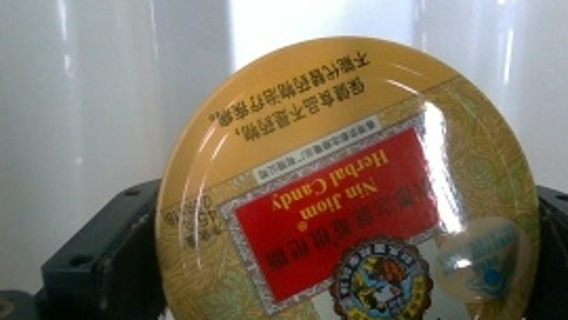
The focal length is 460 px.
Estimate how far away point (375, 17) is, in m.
0.19
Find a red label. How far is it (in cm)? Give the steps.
Pixel: (364, 198)
Opposite edges: (256, 256), (428, 176)
Apparent size = sqrt((428 - 256)^2 + (256 - 176)^2) = 190 px
True size: about 3.1 cm
Depth = focal length * true size / apparent size = 460 * 3.1 / 190 = 7.5 cm
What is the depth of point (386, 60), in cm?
7.3
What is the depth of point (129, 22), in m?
0.18
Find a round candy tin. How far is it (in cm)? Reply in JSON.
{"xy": [348, 220], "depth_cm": 7.5}
